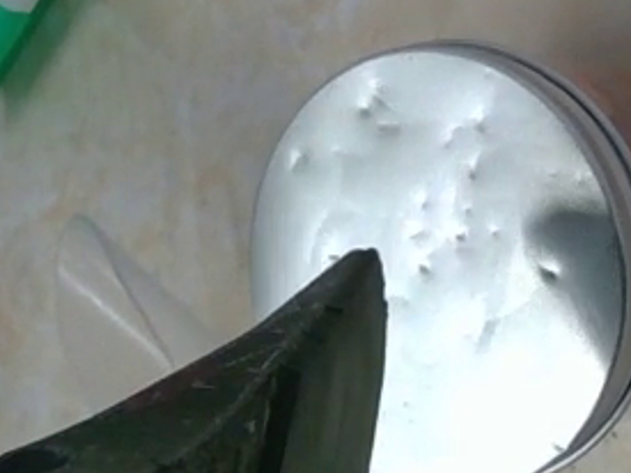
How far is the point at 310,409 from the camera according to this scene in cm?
10.4

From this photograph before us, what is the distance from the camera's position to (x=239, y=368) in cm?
10.2

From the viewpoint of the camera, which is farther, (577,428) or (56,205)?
(56,205)

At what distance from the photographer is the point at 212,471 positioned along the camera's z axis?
79 mm

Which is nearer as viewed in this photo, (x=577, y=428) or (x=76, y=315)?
(x=577, y=428)

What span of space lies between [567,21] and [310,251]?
9.1 centimetres

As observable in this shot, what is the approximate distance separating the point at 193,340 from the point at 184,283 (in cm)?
2.2

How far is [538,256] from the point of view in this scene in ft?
0.543

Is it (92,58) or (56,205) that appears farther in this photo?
(56,205)

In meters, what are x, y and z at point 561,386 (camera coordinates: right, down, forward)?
(0.041, 0.025, 0.165)

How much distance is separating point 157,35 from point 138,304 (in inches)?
4.28

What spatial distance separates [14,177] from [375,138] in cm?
36.9

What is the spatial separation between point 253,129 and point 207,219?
0.150 ft

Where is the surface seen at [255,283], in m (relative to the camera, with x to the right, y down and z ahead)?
(-0.011, 0.009, 0.211)

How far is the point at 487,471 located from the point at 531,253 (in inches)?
1.55

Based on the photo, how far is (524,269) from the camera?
16.8 centimetres

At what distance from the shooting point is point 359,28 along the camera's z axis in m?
0.303

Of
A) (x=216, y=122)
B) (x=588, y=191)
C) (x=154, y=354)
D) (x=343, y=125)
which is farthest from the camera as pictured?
(x=154, y=354)

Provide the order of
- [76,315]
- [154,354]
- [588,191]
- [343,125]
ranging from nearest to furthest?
[588,191] → [343,125] → [154,354] → [76,315]

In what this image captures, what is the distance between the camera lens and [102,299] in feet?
1.505

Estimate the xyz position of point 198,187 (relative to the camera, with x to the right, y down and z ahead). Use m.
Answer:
(-0.041, -0.019, 0.388)

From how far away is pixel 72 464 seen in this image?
0.079 metres

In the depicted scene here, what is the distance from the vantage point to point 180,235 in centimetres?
40.2
